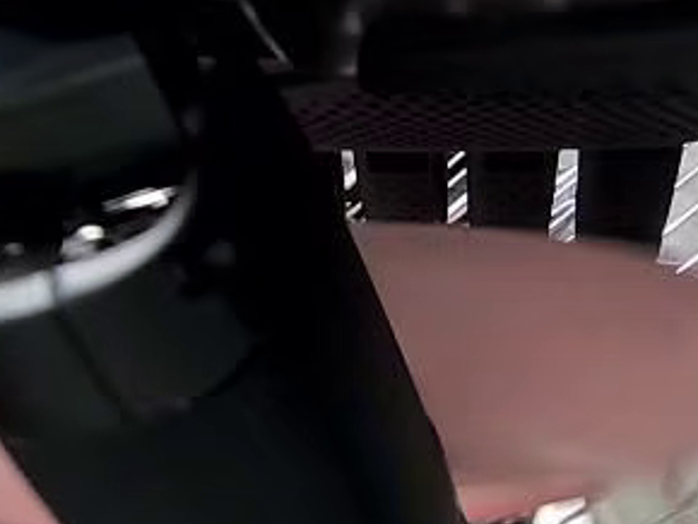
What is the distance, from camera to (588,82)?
2.44 inches

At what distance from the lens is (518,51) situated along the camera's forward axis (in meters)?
0.057

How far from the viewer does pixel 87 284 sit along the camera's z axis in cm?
5.1

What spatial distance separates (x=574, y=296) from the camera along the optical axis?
0.275 ft

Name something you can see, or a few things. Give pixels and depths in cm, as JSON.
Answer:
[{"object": "plate", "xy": [588, 347], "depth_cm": 8.5}]

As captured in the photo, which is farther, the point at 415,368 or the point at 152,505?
the point at 415,368

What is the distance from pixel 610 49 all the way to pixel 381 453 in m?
0.037

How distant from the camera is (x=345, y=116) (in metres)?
0.075

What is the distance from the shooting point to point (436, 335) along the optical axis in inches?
3.25

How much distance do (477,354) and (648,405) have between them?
25mm

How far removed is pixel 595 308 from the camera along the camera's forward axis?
8.4cm

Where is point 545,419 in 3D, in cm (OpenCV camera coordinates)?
(2.4, 1.9, 8.6)

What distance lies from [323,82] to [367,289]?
1.7 centimetres

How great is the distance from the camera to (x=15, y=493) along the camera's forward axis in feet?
0.331

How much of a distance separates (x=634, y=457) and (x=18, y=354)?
0.073m

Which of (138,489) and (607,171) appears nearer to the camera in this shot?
(138,489)

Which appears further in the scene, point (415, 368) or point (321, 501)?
point (415, 368)

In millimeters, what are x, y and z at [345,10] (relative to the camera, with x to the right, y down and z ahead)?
(0, -17, 54)
